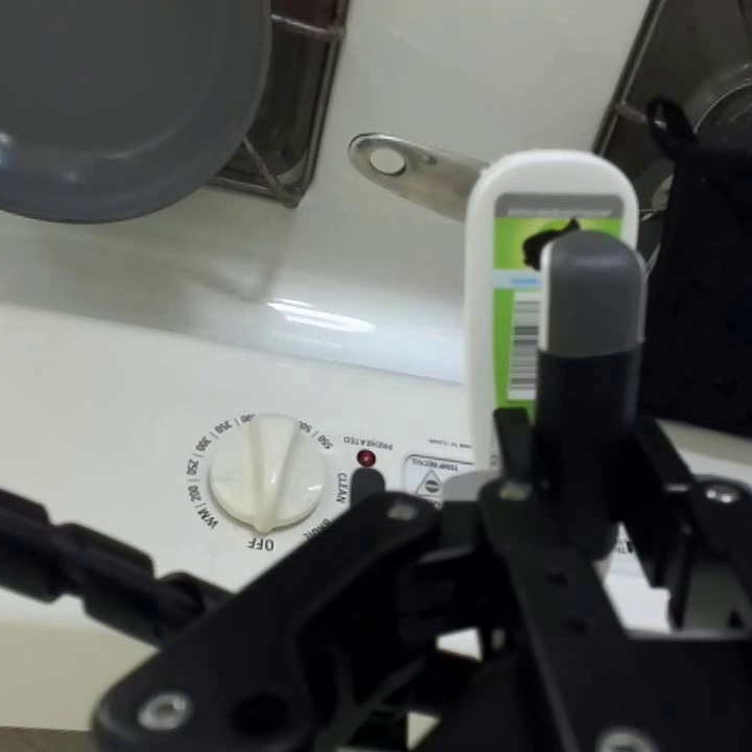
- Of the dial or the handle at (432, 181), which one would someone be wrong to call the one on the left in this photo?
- the handle
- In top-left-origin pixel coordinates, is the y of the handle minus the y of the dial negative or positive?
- negative
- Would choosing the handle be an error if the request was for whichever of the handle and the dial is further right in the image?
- no
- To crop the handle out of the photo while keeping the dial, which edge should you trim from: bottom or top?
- top
